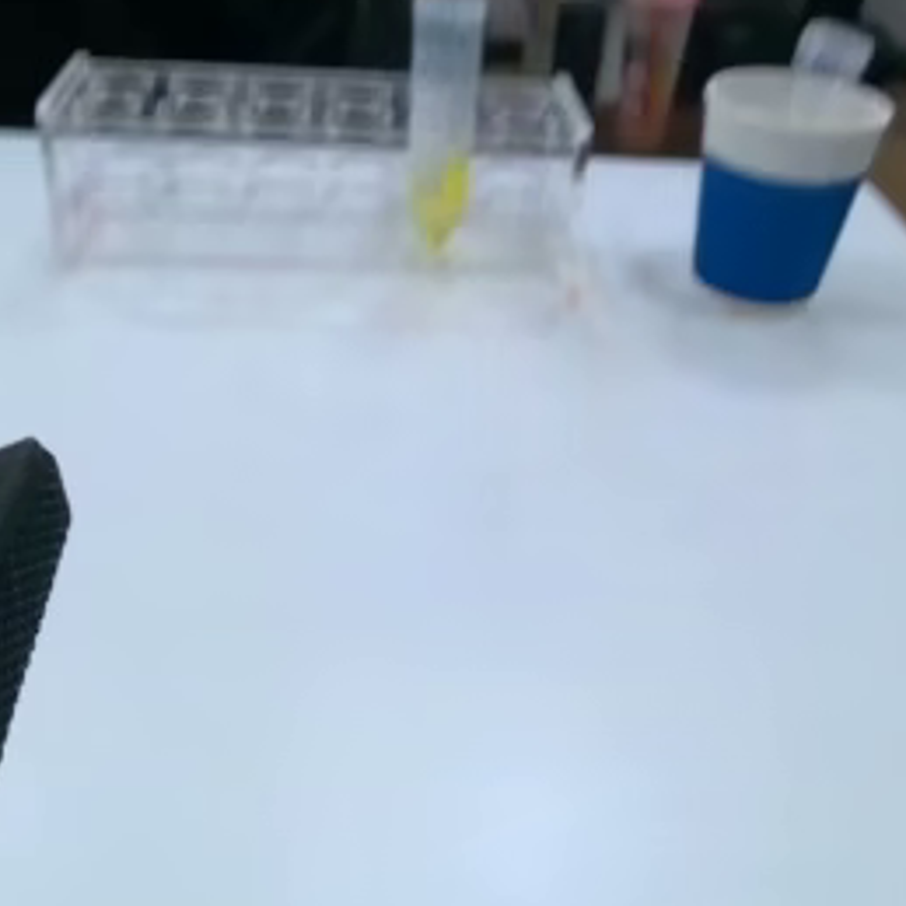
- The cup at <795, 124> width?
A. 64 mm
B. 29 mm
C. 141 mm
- A.
